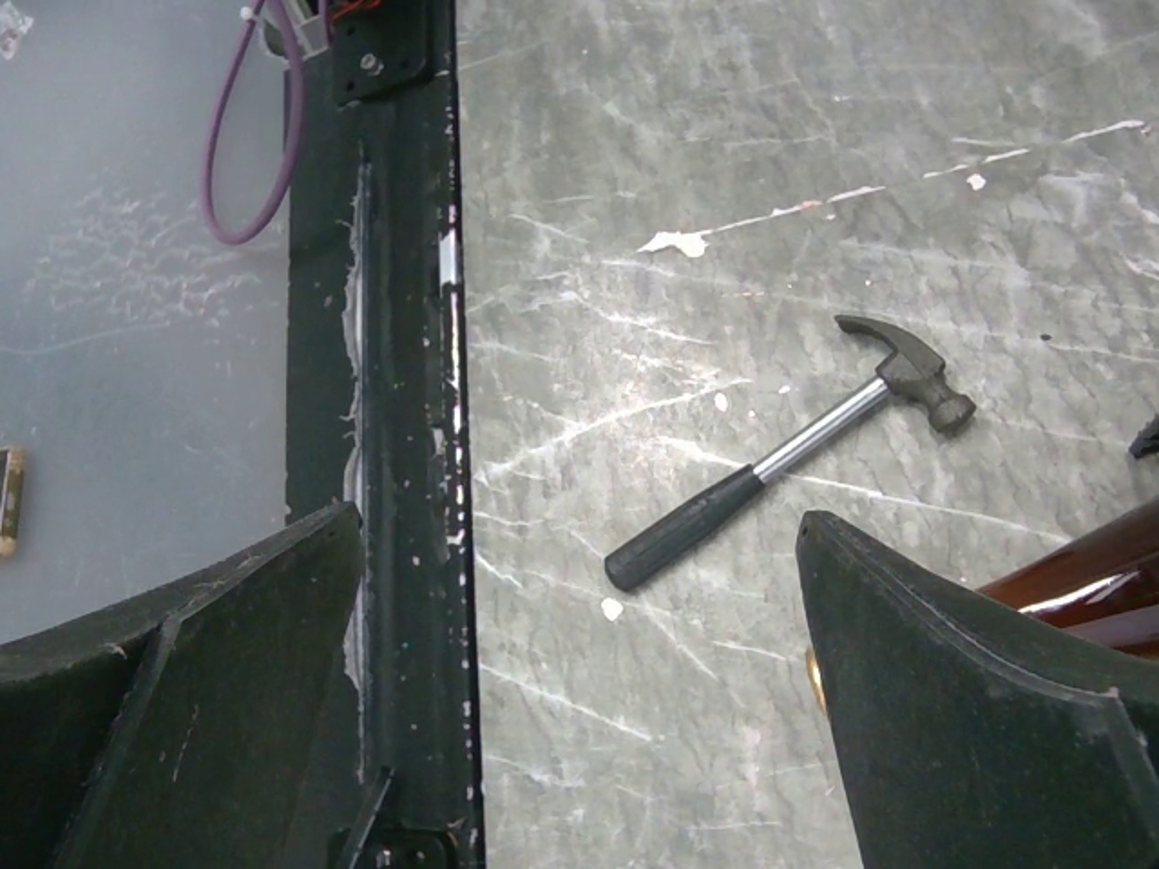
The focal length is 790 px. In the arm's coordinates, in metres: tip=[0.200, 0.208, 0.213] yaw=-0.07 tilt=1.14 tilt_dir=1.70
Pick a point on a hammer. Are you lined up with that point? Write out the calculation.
Hammer: at (908, 379)
Spot straight below the gripper: (782, 574)
Gap right in the picture: about 0.057 m
Gap up in the picture: about 0.075 m
Picture right, in the arm's axes = (cos(yaw), sin(yaw)) = (cos(-0.07), sin(-0.07)) = (0.998, -0.070)
Picture up, in the arm's axes = (-sin(yaw), cos(yaw)) = (0.070, 0.998)
Move = gap right * picture right + gap up * picture up = 0.057 * (0.998, -0.070) + 0.075 * (0.070, 0.998) = (0.062, 0.071) m
Goal = tip + move = (0.200, 0.208) + (0.062, 0.071) = (0.262, 0.279) m
Length of the move = sqrt(0.062^2 + 0.071^2) = 0.094 m
Lined up (within 0.02 m)? 0.094 >= 0.02, so no
